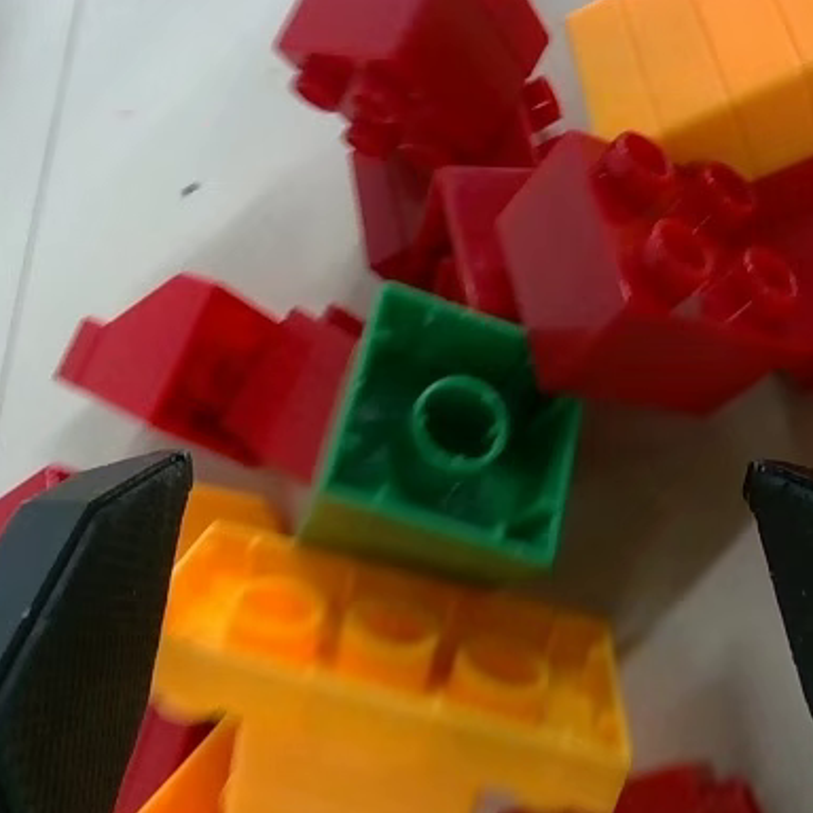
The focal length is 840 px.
Prompt: check: width of the green block at pixel x=447, y=464 < 5 cm?
Response: Yes.

Prompt: I want to know how far the green block at pixel x=447, y=464 is from the camera. Tell me briefly.
Response: Maybe 10.2 cm.

